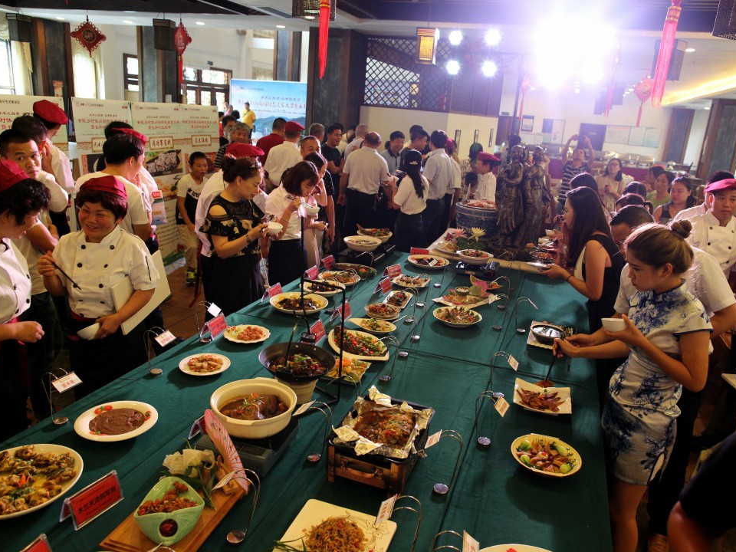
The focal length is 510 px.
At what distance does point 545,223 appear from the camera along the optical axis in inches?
235

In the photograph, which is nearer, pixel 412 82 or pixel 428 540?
pixel 428 540

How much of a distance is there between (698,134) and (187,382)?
63.7 ft

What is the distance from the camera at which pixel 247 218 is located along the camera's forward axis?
2936 millimetres

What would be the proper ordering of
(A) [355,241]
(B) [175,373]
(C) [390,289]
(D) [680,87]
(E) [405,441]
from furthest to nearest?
(D) [680,87], (A) [355,241], (C) [390,289], (B) [175,373], (E) [405,441]

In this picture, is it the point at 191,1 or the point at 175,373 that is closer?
the point at 175,373

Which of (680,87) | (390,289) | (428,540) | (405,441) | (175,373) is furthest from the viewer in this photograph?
(680,87)

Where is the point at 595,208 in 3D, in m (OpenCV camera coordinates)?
(1.21, -0.36, 2.66)

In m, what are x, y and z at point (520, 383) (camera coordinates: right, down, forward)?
(0.66, 0.46, 2.16)

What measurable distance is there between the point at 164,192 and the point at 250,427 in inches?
182

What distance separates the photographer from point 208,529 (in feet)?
4.27

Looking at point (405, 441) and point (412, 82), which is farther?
point (412, 82)

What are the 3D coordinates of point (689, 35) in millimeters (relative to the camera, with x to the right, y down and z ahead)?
(3783, -2826, 5846)

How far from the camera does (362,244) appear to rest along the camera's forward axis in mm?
4049

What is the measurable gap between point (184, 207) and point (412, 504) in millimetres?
4161

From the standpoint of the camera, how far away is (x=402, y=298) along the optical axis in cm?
313

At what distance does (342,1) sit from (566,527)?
625 centimetres

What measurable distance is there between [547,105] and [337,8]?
13665 millimetres

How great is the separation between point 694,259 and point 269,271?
2615mm

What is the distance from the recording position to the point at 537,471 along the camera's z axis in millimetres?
1613

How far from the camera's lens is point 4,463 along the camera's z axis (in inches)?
57.5

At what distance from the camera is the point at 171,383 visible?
203 centimetres

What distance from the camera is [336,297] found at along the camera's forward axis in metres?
3.14
